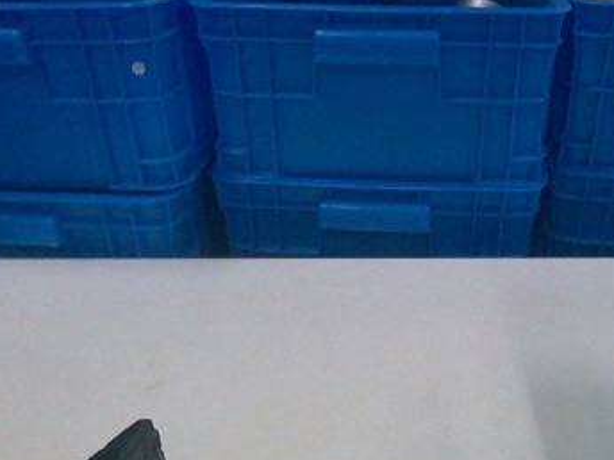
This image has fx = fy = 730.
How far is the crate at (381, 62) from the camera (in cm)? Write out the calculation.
True size ≈ 29.0 cm
Edges: (209, 62), (552, 62)
Size in the image = 552 - 209 = 343 px
Distance from the camera = focal length * true size / size in the image = 730 * 29.0 / 343 = 61.7 cm
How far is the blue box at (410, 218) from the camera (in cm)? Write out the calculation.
True size ≈ 29.2 cm
Edges: (226, 212), (533, 223)
Size in the image = sqrt((533 - 226)^2 + (223 - 212)^2) = 307 px
Distance from the camera = focal length * true size / size in the image = 730 * 29.2 / 307 = 69.4 cm
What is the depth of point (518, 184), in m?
0.664
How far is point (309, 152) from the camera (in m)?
0.653
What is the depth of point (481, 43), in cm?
59.5
